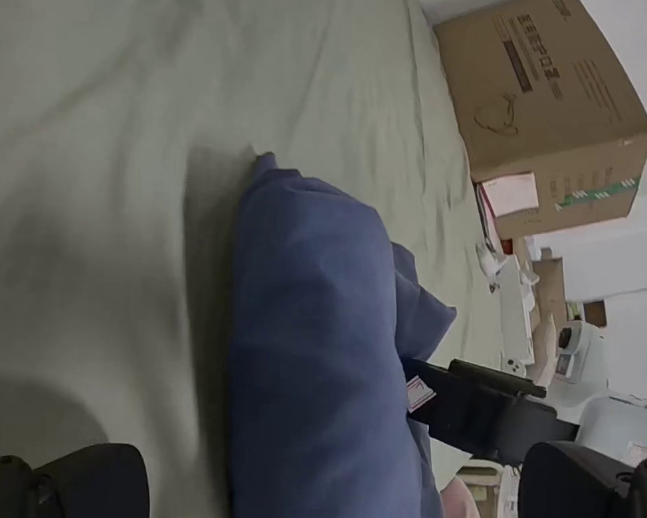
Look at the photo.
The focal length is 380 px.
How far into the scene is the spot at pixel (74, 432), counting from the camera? 89 mm.
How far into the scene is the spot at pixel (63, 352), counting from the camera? 93 mm.
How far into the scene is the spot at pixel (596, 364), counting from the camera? 182 mm.
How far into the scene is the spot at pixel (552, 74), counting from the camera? 803 mm.
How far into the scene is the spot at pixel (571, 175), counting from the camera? 829 mm.
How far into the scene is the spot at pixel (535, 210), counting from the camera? 1017 mm.
